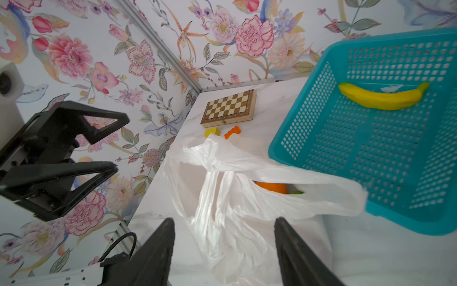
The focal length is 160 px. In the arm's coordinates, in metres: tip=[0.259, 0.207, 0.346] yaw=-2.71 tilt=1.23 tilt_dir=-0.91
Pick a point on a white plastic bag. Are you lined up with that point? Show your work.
White plastic bag: at (229, 211)
Where the gripper would land if lowered vertically: (313, 260)
Offset right in the image ~ -0.050 m
Offset up in the image ~ 0.039 m
Image right, in the arm's axes = (cos(yaw), sin(yaw)) = (cos(-2.71), sin(-2.71)) = (-0.908, -0.418)
Image up, in the arm's axes = (-sin(yaw), cos(yaw)) = (0.418, -0.908)
Move = offset right * image right + offset up * image up = -0.050 * (-0.908, -0.418) + 0.039 * (0.418, -0.908) = (0.062, -0.015) m
Target = tip + move = (0.259, 0.207) + (0.062, -0.015) = (0.321, 0.192) m
Distance to move = sqrt(0.062**2 + (-0.015)**2) = 0.064 m
Lined up (within 0.02 m)? 0.064 >= 0.02, so no
